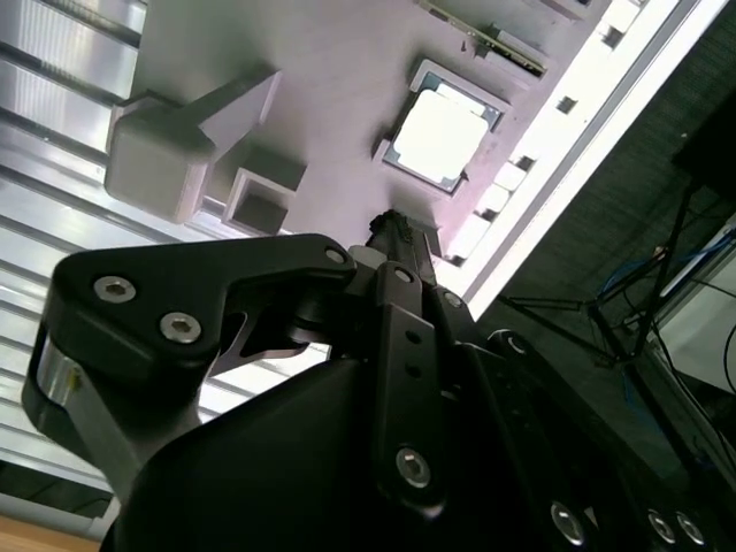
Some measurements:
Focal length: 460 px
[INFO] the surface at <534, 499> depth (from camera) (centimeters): 6.8
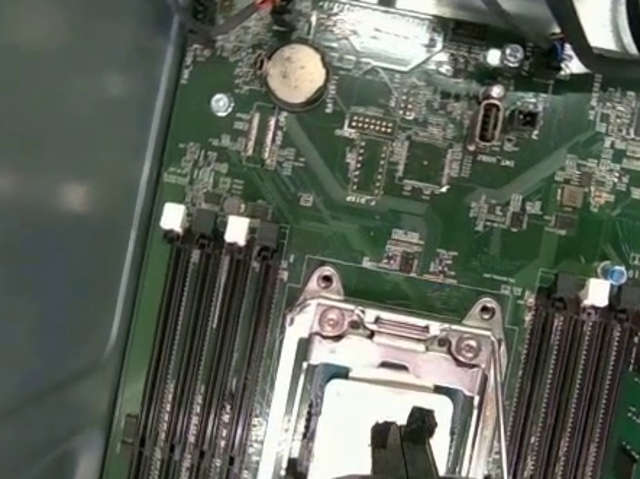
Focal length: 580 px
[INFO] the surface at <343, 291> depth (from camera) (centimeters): 19.8
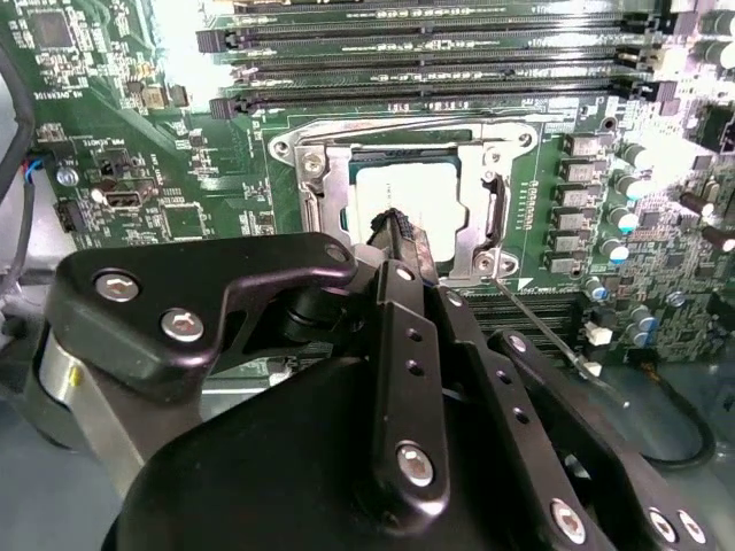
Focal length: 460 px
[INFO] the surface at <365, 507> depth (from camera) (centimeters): 6.3
